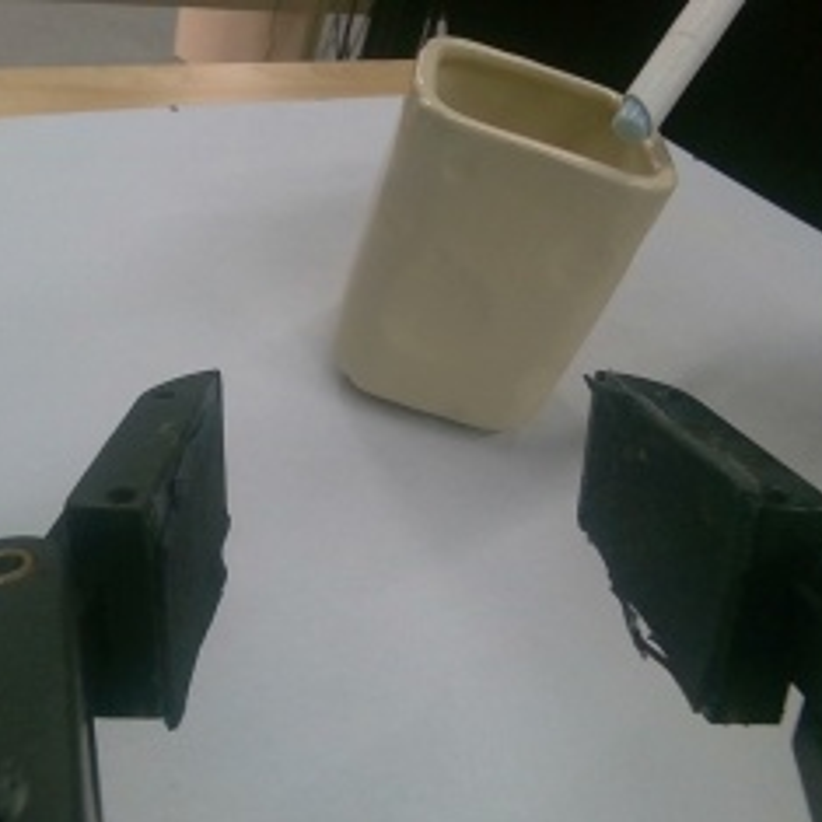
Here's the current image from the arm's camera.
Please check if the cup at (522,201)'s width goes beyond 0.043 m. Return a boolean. true
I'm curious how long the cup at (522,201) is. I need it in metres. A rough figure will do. I make the cup at (522,201) about 0.13 m.
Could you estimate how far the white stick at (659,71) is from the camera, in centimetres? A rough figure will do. Approximately 25 cm.
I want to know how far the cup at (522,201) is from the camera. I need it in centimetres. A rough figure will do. It's roughly 22 cm from the lens.
